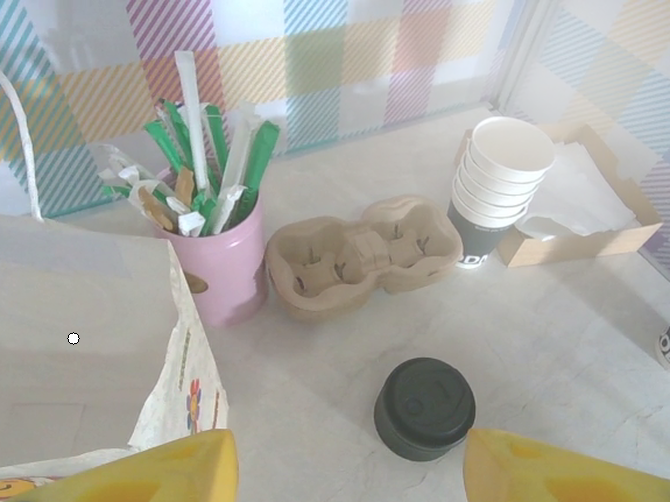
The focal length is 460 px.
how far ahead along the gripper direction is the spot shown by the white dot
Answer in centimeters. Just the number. 23.2
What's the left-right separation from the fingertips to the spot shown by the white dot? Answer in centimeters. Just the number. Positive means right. -21.3
